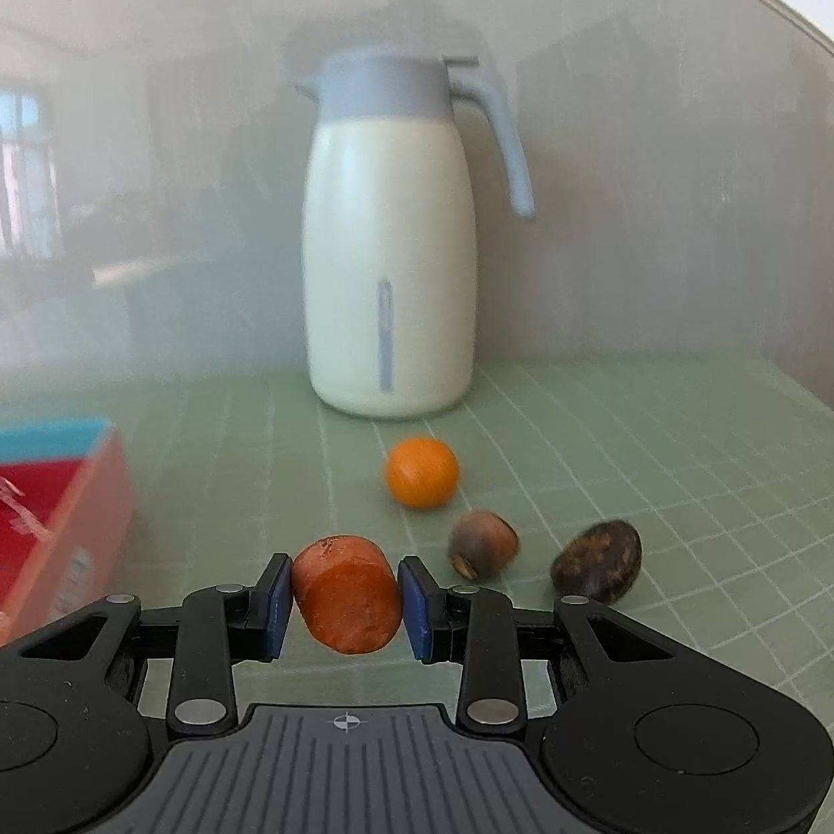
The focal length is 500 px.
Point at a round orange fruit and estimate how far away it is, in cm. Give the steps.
Position in the image: (419, 467)
Edge pixels: (385, 473), (458, 473)
Apparent span = 458 - 385 = 73 px
Real span ≈ 3.8 cm
Distance = focal length × real span / apparent span = 500 × 3.8 / 73 = 26.0 cm
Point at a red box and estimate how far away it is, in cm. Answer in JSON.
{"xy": [41, 500], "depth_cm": 25.9}
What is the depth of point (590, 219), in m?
0.404
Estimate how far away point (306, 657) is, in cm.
18.2
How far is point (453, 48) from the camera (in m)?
0.325
